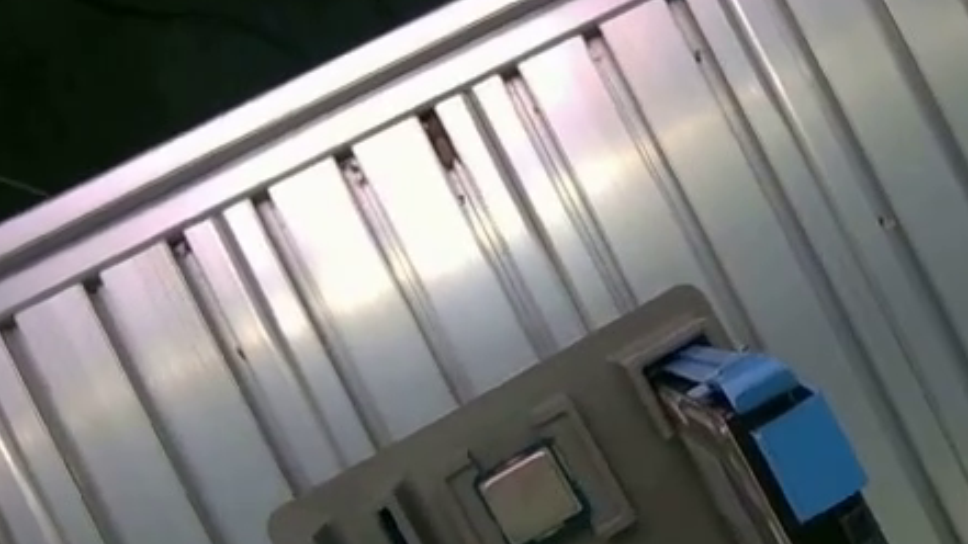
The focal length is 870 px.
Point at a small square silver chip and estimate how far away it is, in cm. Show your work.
Location: (530, 499)
Edges: (495, 517), (568, 477)
Size in pixels = sqrt((568 - 495)^2 + (517 - 477)^2) = 83 px
Physical size: about 3.4 cm
Distance from the camera = focal length * physical size / size in pixels = 870 * 3.4 / 83 = 35.6 cm
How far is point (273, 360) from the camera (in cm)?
37.2
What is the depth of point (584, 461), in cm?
35.6
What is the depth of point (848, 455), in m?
0.218
